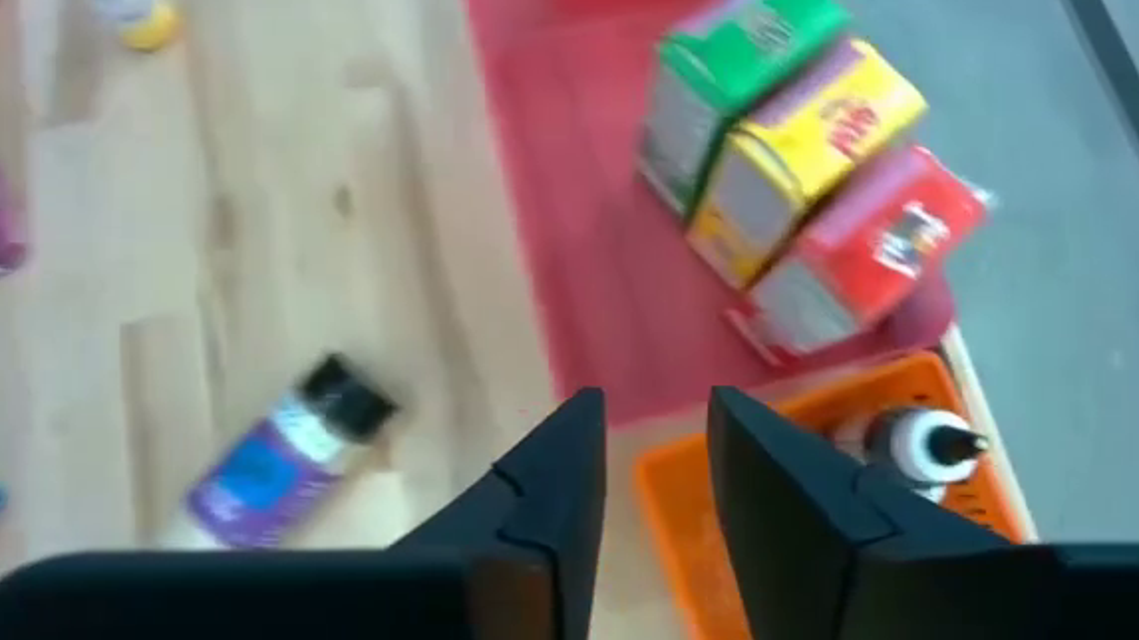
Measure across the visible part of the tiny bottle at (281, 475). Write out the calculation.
True size ≈ 4.6 cm
Edge pixels: (244, 437), (314, 508)
Apparent size = √((314 - 244)² + (508 - 437)²) = 100 px
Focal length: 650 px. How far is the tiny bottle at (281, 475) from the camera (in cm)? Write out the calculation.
Depth = focal length · true size / apparent size = 650 · 4.6 / 100 = 29.9 cm
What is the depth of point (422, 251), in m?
0.363
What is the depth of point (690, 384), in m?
0.349
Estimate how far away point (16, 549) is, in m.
0.318
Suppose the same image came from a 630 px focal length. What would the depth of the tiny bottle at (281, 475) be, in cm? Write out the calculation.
Depth = focal length · true size / apparent size = 630 · 4.6 / 100 = 29.0 cm
